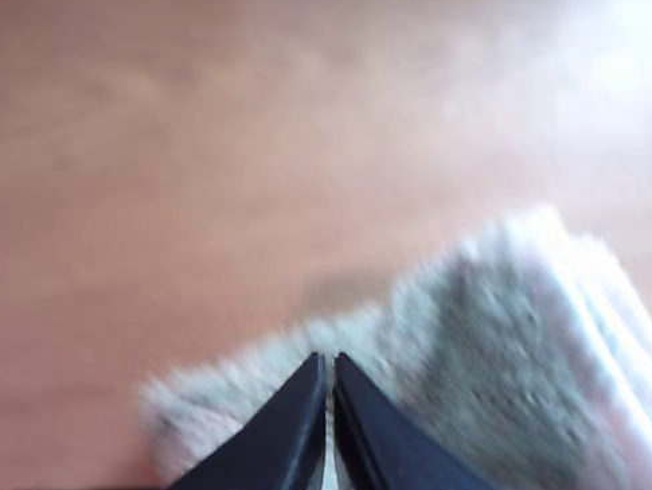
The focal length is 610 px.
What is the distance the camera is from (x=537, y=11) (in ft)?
0.907

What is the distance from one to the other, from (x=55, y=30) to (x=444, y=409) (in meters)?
0.215

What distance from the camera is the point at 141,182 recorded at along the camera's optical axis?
0.225 metres

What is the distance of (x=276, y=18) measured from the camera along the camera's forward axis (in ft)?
0.868

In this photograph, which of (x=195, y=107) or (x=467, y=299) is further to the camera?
(x=195, y=107)

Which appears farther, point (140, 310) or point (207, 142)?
point (207, 142)

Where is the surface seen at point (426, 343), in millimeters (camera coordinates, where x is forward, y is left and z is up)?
(203, -34, -33)

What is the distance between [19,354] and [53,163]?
7.3cm

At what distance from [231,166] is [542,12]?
15.9cm

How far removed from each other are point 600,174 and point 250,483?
20.6 cm

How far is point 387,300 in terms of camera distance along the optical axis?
210 mm

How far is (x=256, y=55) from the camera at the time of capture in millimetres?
255

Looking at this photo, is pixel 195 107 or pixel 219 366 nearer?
pixel 219 366

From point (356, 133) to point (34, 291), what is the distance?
13.0cm

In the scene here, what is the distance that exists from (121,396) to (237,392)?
0.036 metres

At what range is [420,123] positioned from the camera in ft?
0.804

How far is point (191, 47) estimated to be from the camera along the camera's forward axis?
254 millimetres

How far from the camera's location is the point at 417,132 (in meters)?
0.243

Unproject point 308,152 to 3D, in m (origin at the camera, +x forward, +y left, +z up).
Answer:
(0.235, 0.007, 0.036)

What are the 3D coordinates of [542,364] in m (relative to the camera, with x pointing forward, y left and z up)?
(0.201, -0.071, -0.039)

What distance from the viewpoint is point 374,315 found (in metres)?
0.207
